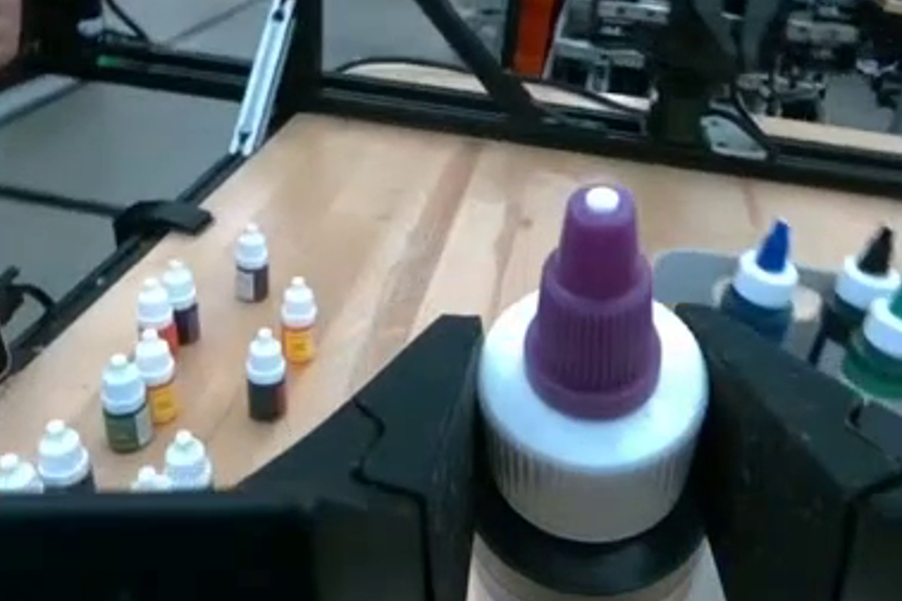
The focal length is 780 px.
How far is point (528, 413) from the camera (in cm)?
8.3
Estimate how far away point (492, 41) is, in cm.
269.2
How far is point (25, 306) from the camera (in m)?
0.43
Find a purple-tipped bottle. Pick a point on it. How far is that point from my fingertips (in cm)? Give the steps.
Where the fingertips would meet: at (580, 335), depth ≈ 10.9 cm
Purple-tipped bottle: at (590, 342), depth ≈ 7.9 cm
Ahead = object depth - fingertip depth = 7.9 - 10.9 = -3.0 cm
Right of the fingertips ≈ -0.2 cm
Down from the fingertips ≈ -0.4 cm
Straight-line distance = √(ahead² + right² + down²) = √((-3.0)² + (-0.2)² + (-0.4)²) = 3.0 cm
